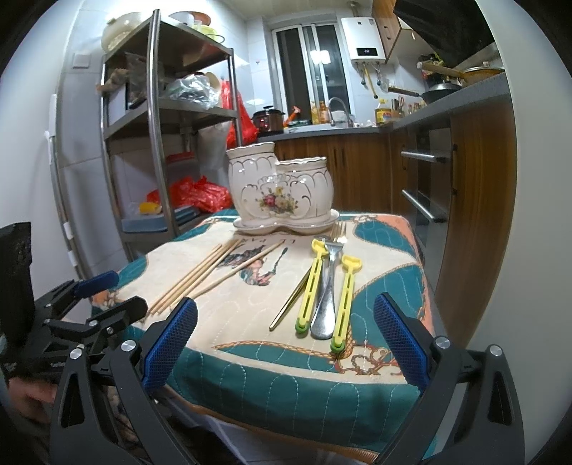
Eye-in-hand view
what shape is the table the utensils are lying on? rounded, with a curved front edge
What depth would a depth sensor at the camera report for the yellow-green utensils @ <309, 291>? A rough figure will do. Maybe 20 cm.
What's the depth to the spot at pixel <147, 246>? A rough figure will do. It's roughly 82 cm from the lens.
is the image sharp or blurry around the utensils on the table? fairly sharp
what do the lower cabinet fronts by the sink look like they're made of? They look like brown wood or a wood-grain laminate.
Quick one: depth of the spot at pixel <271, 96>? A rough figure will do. It's 189 cm away.
